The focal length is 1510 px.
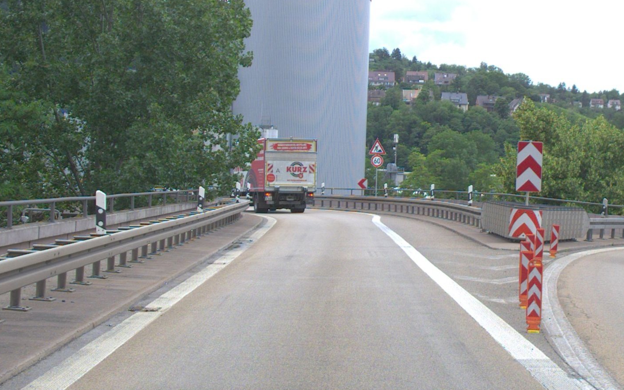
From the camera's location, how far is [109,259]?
18.6m

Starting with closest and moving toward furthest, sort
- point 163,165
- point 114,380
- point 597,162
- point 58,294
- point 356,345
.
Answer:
1. point 114,380
2. point 356,345
3. point 58,294
4. point 163,165
5. point 597,162

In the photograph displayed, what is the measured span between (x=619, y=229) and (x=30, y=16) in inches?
785

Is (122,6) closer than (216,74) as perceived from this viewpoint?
No

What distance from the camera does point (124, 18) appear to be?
47.9 metres

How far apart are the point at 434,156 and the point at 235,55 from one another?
2929 cm

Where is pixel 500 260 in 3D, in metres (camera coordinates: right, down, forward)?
(3.71, 1.28, 29.63)

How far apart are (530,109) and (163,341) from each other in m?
51.3

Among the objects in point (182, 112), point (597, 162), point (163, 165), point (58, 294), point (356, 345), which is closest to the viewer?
point (356, 345)

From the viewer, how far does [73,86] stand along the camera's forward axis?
4745 cm

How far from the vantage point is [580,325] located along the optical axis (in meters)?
16.4

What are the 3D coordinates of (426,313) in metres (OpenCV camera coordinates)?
(1.34, 1.37, 17.66)

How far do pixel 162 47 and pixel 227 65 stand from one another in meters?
2.22

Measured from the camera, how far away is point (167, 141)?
4380cm

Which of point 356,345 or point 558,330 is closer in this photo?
point 356,345

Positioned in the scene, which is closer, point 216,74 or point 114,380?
point 114,380

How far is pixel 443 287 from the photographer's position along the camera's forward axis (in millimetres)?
21815

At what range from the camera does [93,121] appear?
5063 cm

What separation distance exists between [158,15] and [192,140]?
17.9ft

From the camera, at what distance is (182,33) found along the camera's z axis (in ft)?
146

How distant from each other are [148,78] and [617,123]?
2499 cm

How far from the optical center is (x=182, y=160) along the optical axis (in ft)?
144

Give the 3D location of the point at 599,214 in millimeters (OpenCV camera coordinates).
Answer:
(9358, 627, 48934)
